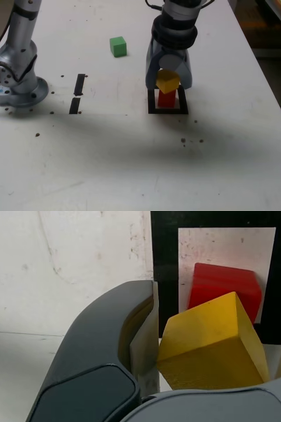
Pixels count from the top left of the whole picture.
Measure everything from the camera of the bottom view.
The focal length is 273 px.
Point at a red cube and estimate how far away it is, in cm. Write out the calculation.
Position in the image: (225, 286)
Opposite edges: (192, 285), (261, 299)
Apparent span = √((261 - 192)² + (299 - 285)²) = 70 px
Physical span ≈ 4.0 cm
Depth = focal length · physical span / apparent span = 273 · 4.0 / 70 = 15.6 cm
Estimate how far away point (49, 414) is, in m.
0.066
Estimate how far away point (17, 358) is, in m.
0.267
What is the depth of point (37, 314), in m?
0.234
